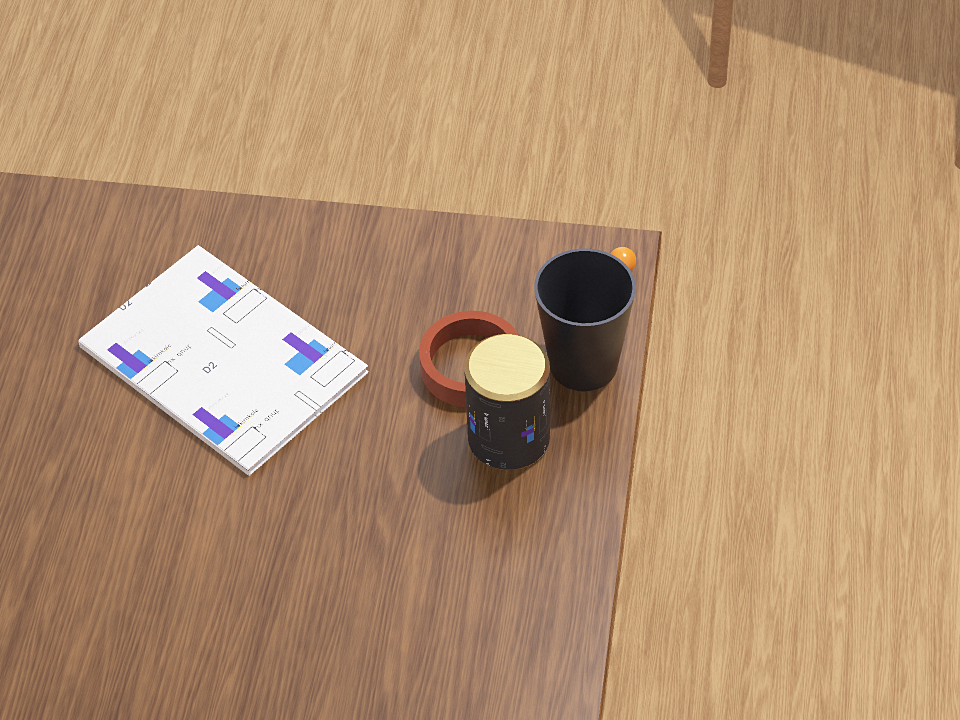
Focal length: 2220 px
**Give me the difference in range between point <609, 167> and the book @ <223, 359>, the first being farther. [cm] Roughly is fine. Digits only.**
110

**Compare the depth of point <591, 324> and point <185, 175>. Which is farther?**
point <185, 175>

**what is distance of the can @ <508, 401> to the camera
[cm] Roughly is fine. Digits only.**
190

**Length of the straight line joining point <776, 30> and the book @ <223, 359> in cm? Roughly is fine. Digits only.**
152

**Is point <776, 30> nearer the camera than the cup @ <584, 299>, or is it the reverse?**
cup @ <584, 299>

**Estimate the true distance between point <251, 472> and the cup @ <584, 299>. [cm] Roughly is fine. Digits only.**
34

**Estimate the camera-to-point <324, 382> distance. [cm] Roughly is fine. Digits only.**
204

